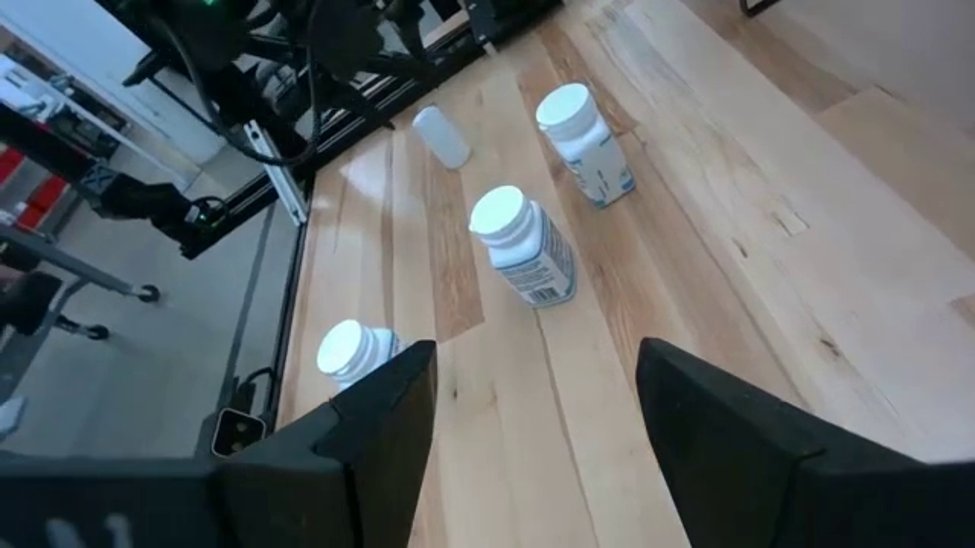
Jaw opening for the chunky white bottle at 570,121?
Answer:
Approximately 1.4 in
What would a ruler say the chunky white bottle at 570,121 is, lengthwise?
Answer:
Approximately 3.7 in
